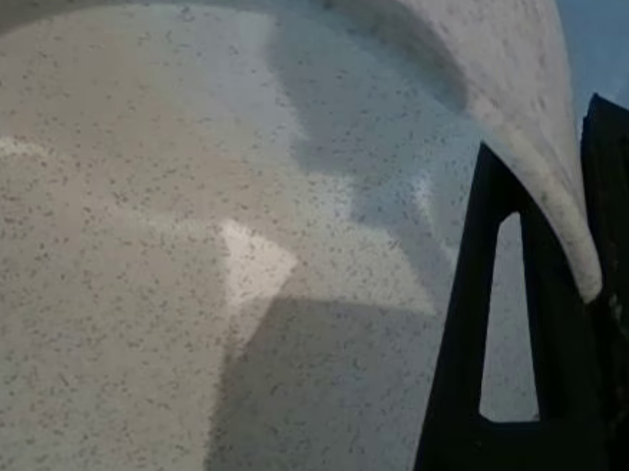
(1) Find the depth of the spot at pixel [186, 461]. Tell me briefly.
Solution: The depth is 18 cm.
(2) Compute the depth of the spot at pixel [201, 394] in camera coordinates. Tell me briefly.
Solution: Maybe 18 cm.
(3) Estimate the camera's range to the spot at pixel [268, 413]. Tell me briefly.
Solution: 18 cm.
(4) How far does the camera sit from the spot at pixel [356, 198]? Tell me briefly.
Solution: Somewhere near 18 cm.
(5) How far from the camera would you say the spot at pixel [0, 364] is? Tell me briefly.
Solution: Roughly 17 cm from the viewpoint.
